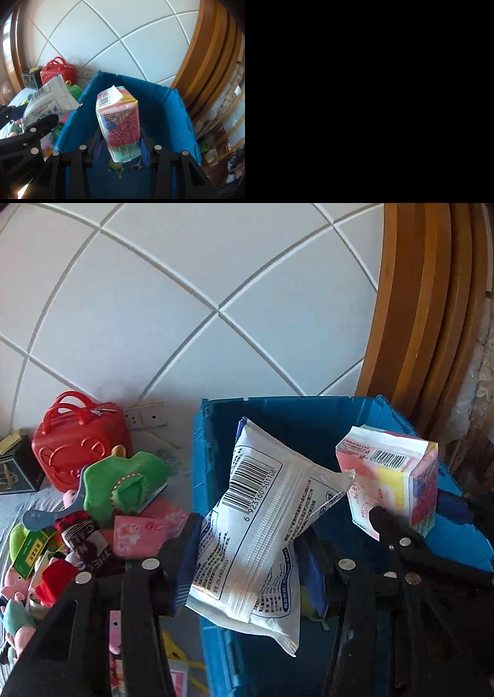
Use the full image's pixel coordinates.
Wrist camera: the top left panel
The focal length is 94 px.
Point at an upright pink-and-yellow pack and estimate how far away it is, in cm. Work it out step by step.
Position in the image: (121, 122)
Edge pixels: (99, 125), (139, 122)
Span in the image = sqrt((139 - 99)^2 + (125 - 122)^2) = 40 px
True span ≈ 4.1 cm
Distance = focal length * true span / span in the image = 94 * 4.1 / 40 = 9.6 cm
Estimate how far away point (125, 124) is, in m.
0.09
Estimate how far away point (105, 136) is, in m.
0.10
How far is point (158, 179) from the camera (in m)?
0.04
